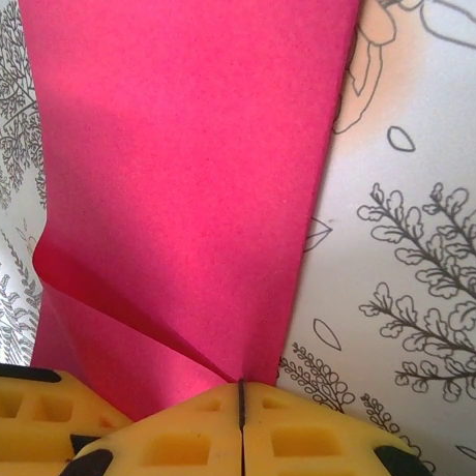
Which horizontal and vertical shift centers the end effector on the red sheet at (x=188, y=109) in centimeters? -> Adjust 1.1 cm left and 6.3 cm up.
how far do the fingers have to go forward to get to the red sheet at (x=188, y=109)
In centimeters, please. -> Still 1.6 cm.
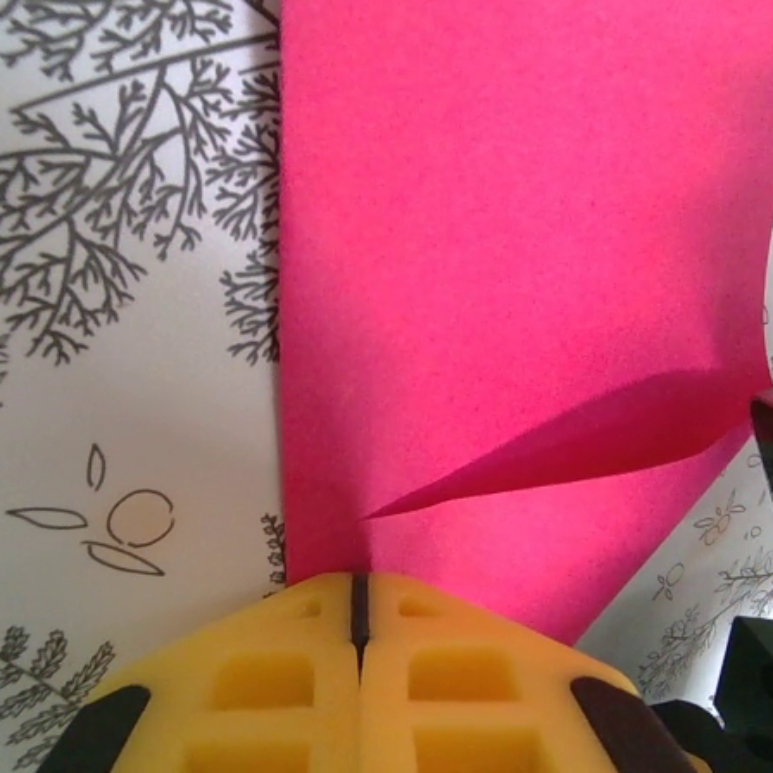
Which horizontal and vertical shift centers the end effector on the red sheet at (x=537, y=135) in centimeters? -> Adjust 2.2 cm right and 6.0 cm up.
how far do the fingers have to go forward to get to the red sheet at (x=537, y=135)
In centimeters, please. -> Still 1.9 cm.
